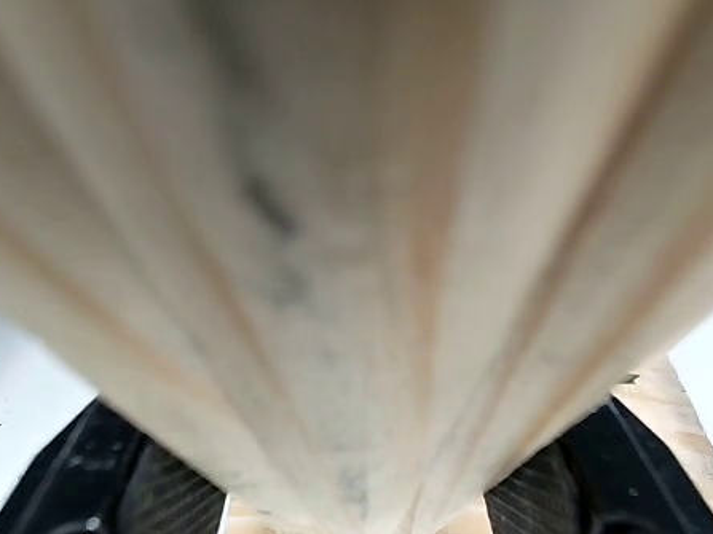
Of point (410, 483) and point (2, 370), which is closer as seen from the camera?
point (410, 483)

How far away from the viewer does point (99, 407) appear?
65 millimetres

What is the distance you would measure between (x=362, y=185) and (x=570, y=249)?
0.020 meters

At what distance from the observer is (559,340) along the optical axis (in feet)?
0.177

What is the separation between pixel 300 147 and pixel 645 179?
3.0 centimetres

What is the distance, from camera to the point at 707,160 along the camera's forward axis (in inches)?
1.58

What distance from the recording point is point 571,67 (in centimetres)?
4.0

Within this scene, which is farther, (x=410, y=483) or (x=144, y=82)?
(x=410, y=483)

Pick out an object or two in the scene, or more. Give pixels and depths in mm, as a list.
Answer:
- leg [334,184]: 48 mm

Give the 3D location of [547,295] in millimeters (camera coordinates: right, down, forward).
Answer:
(20, 3, 51)

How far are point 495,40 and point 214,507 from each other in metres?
0.075

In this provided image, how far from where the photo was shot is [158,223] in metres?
0.046

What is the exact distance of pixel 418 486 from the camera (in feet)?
0.227

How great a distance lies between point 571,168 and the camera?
0.044 metres

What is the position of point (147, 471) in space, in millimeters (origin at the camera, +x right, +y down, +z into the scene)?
(-26, 26, 58)

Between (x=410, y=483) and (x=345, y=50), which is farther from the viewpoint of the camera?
(x=410, y=483)

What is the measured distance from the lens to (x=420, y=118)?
44 millimetres
